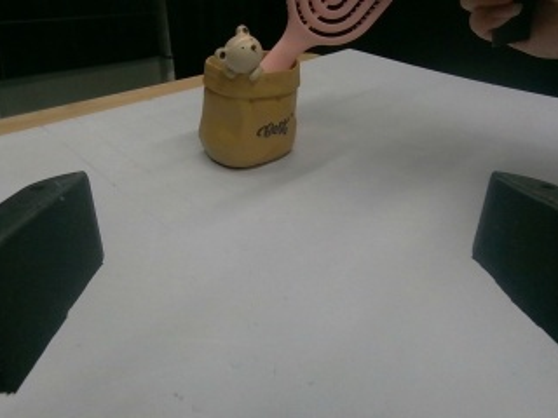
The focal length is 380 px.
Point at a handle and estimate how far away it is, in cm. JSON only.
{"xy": [513, 32], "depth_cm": 27.1}
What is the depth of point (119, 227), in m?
0.247
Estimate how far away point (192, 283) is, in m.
0.209
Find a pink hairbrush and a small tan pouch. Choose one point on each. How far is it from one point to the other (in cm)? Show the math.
Pink hairbrush: at (332, 25), depth ≈ 29.0 cm
Small tan pouch: at (248, 108), depth ≈ 28.6 cm
Offset across the image ≈ 9.2 cm
Depth offset = 29.0 − 28.6 = 0.4 cm
Distance = √(offset across the image² + depth offset²) = √(9.2² + 0.4²) = 9.2 cm
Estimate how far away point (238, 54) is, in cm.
25.7
